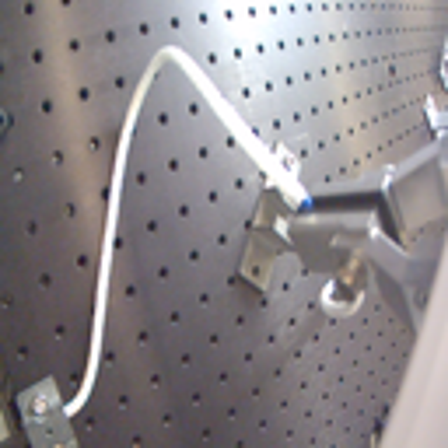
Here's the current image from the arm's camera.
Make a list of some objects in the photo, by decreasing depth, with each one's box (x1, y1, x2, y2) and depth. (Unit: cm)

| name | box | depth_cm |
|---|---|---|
| metal bracket | [238, 189, 290, 290] | 27.7 |
| metal bracket | [18, 378, 80, 448] | 18.5 |

